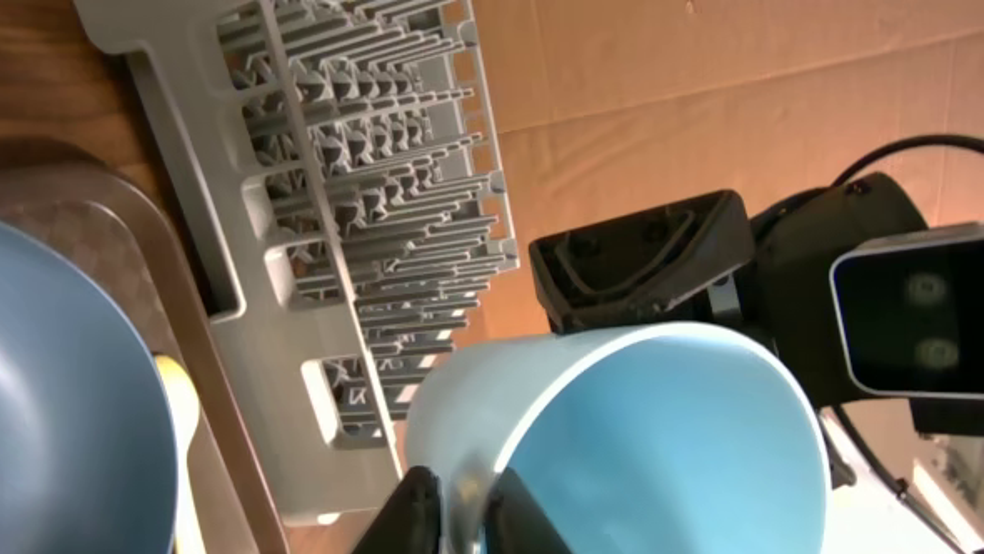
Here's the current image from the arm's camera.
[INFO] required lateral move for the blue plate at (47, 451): Left.
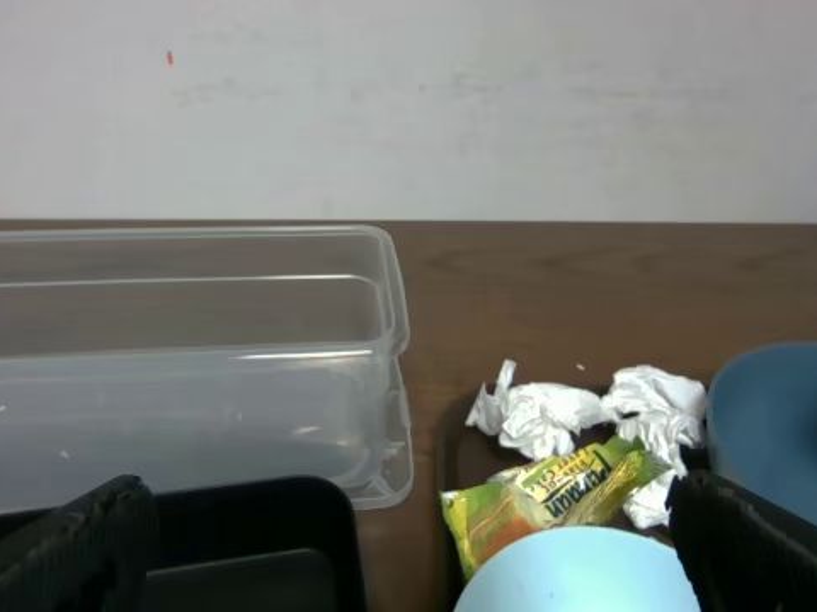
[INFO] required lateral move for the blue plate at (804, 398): Right.
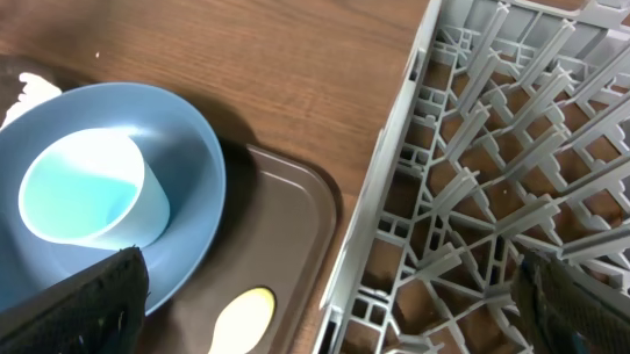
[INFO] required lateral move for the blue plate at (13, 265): Left.
